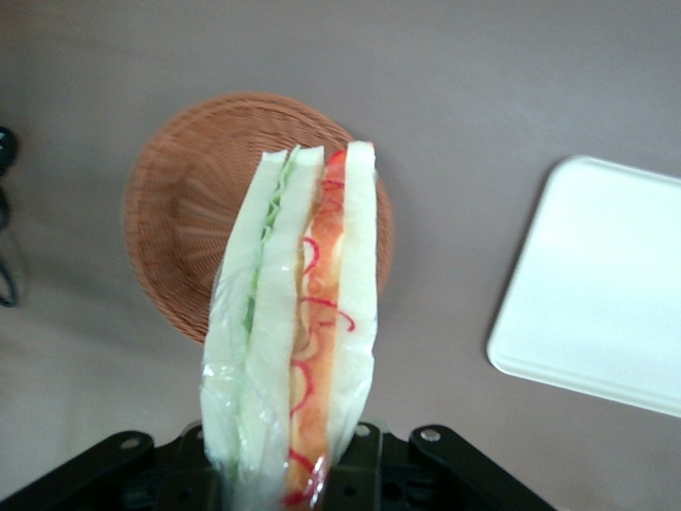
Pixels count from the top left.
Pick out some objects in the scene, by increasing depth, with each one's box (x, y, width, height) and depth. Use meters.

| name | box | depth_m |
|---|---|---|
| brown wicker basket | [124, 94, 270, 249] | 0.479 |
| white plastic tray | [487, 156, 194, 260] | 0.481 |

